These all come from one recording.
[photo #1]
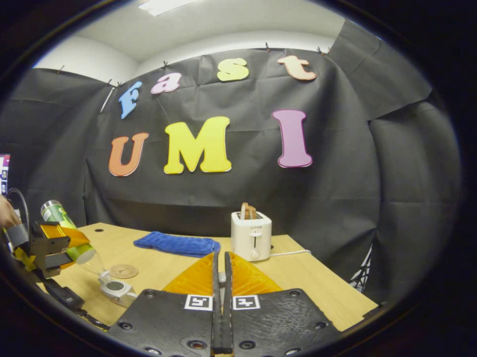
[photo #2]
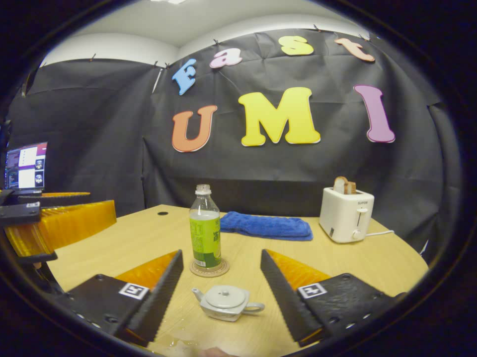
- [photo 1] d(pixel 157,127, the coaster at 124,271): 836 millimetres
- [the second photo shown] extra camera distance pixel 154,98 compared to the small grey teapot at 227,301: 902 millimetres
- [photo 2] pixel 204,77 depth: 855 millimetres
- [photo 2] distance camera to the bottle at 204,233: 266 millimetres
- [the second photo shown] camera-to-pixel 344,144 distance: 516 millimetres
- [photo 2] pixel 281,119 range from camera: 641 millimetres
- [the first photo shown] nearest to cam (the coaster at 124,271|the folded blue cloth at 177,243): the coaster
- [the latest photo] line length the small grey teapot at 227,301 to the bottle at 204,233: 154 millimetres
